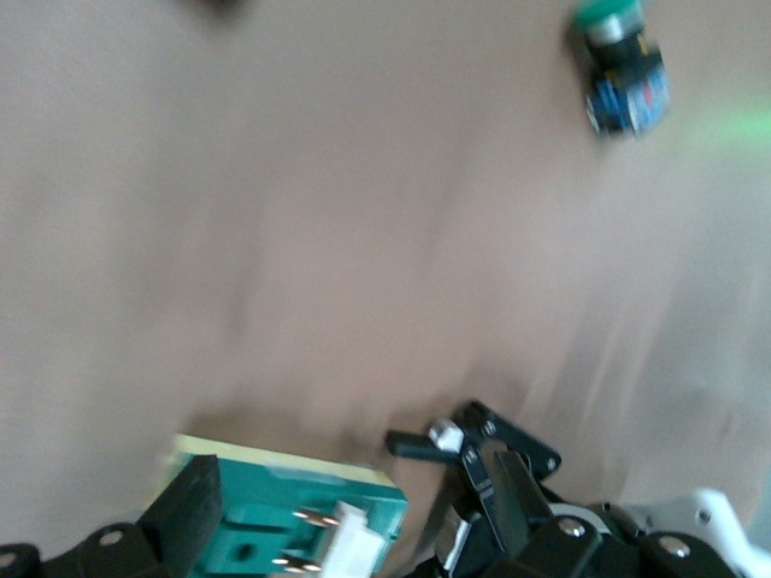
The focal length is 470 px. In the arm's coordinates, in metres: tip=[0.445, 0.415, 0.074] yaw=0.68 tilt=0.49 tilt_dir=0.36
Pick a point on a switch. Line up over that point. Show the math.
Switch: at (284, 523)
Going straight down, the gripper lands at: (293, 375)
Gap right in the picture ≈ -0.020 m
Gap up in the picture ≈ -0.044 m
Picture right, in the arm's axes = (cos(yaw), sin(yaw)) = (cos(0.68), sin(0.68)) = (0.778, 0.629)
Picture up, in the arm's axes = (-sin(yaw), cos(yaw)) = (-0.629, 0.778)
Move = gap right * picture right + gap up * picture up = -0.020 * (0.778, 0.629) + (-0.044) * (-0.629, 0.778) = (0.012, -0.047) m
Goal = tip + move = (0.445, 0.415) + (0.012, -0.047) = (0.457, 0.368) m
Length of the move = sqrt(0.012^2 + (-0.047)^2) = 0.049 m
Lined up already (within 0.02 m)? 0.049 >= 0.02, so no
